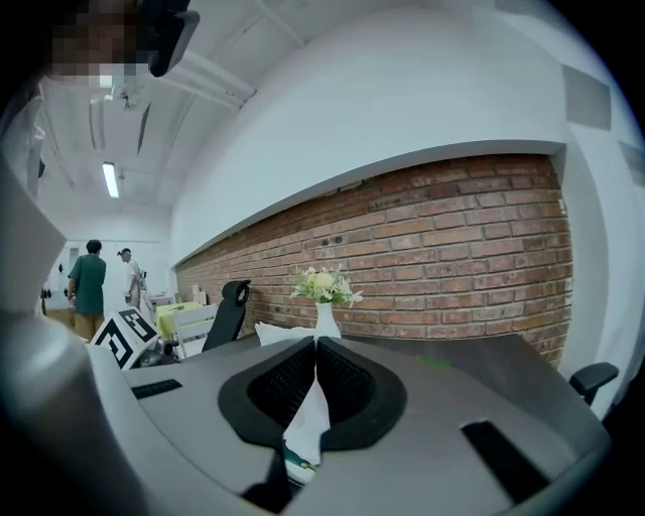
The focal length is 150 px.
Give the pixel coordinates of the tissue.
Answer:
[305,425]

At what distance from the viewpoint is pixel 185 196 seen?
186.9 centimetres

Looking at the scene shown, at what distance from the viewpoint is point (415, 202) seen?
1.685 feet

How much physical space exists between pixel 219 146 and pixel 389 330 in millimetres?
2120

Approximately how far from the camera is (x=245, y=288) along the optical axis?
35.37 inches

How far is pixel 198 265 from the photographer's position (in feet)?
5.802

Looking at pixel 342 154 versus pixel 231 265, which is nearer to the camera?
pixel 342 154

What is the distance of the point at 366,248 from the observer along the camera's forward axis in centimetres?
62.5

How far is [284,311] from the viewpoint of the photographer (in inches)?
34.59

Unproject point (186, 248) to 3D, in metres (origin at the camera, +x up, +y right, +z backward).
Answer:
(0.174, -1.796, -1.669)

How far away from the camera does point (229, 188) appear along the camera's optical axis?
1004 mm

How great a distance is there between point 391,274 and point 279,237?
0.648m

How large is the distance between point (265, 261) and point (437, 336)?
0.995 m

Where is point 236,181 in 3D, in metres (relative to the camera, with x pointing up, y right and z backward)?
(0.576, -0.605, -0.949)

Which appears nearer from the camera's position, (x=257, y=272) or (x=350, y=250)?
(x=350, y=250)

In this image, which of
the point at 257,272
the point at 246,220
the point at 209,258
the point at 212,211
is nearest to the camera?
the point at 246,220

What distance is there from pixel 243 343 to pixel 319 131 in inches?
41.82

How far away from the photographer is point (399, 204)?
1.794 ft
